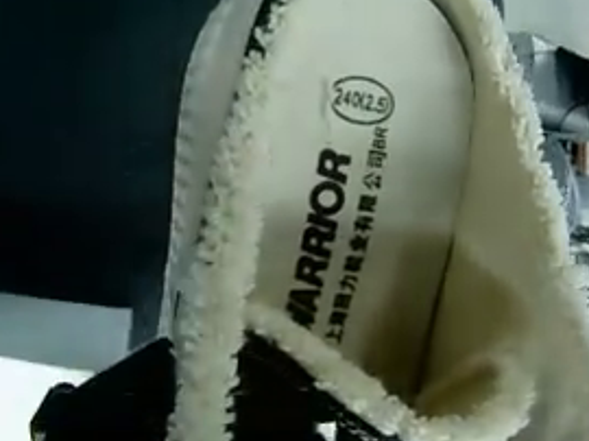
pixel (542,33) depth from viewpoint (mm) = 1572
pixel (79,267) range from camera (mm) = 351
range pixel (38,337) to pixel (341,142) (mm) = 240
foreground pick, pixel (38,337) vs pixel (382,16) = pixel (382,16)
